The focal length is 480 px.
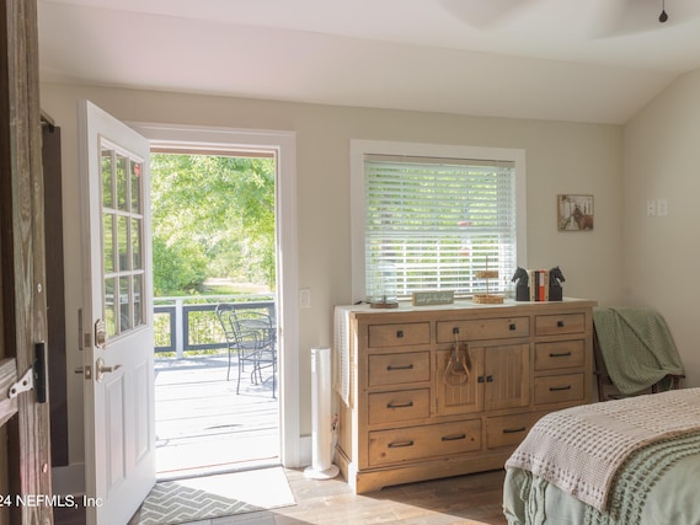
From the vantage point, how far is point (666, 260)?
3.42 m

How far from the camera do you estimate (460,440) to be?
2882 mm

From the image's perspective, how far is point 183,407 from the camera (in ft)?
14.7

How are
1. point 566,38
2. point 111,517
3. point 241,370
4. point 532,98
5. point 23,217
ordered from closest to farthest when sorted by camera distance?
point 23,217 → point 111,517 → point 566,38 → point 532,98 → point 241,370

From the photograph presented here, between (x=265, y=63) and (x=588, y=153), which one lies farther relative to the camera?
(x=588, y=153)

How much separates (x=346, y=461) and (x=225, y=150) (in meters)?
2.09

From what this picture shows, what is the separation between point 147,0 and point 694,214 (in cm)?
357

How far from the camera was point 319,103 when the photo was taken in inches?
123

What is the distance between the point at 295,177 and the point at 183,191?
19.5 feet

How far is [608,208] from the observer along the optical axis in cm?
374

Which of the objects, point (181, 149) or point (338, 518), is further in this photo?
point (181, 149)

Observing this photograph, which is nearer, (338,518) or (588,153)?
(338,518)

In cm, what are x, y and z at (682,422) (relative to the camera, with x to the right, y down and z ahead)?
(117, 56, 165)

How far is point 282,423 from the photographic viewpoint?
10.2 feet

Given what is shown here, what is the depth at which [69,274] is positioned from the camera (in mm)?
2745

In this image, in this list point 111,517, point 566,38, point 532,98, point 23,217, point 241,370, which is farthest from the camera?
point 241,370

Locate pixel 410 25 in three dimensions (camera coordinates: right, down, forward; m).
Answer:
(0.33, -1.28, 2.56)

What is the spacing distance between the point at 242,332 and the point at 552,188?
134 inches

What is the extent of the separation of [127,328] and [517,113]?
294 centimetres

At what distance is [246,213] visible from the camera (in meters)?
8.57

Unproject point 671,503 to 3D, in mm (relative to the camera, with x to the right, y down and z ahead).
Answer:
(898, 674, 1311)

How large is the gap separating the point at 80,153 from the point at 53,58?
89cm

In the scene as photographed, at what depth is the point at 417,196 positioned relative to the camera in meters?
3.32
